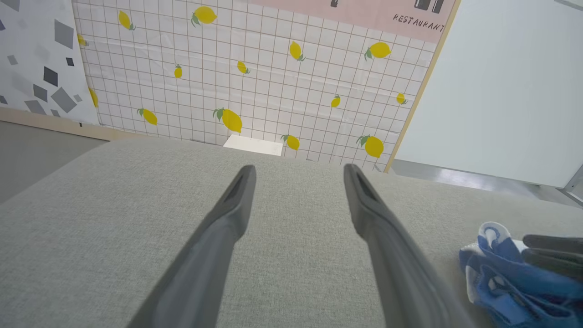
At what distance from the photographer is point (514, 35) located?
81.2 cm

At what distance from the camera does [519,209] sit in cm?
38.2

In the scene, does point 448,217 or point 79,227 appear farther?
point 448,217

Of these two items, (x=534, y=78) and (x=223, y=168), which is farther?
(x=534, y=78)

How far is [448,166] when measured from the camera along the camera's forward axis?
1.12 m

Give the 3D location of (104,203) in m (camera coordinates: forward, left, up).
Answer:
(0.245, 0.208, -0.055)

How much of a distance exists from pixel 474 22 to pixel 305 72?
26.80 inches

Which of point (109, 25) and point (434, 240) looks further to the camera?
point (109, 25)

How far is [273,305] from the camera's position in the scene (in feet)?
0.58

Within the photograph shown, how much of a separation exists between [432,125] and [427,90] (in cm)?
17.7

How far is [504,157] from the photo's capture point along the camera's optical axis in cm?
107.5

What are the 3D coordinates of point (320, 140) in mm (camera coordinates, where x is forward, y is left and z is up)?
(906, -129, 61)

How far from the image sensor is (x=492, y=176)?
114.2cm

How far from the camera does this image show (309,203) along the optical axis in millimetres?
294

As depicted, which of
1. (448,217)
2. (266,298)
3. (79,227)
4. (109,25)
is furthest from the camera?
(109,25)

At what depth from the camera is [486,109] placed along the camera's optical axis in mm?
963

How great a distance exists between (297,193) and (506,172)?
138.9 cm

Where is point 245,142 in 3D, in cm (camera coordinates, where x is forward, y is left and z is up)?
(88.4, 17.3, 5.2)

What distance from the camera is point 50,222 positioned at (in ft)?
0.70

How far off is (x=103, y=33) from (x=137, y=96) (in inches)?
9.01

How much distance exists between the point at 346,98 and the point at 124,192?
28.95 inches

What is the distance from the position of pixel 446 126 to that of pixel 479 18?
44.1cm

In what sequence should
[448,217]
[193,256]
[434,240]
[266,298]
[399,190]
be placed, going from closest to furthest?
[193,256]
[266,298]
[434,240]
[448,217]
[399,190]
